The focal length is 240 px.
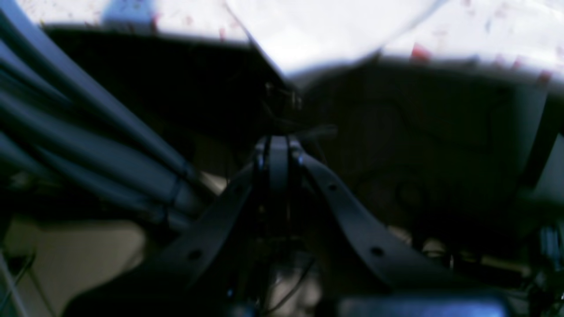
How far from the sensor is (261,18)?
220 mm

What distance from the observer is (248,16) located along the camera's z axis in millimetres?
223

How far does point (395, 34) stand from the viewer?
190 millimetres

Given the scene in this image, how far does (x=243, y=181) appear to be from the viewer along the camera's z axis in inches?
3.32

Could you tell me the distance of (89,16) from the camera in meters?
0.270

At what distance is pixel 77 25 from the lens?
0.274 m
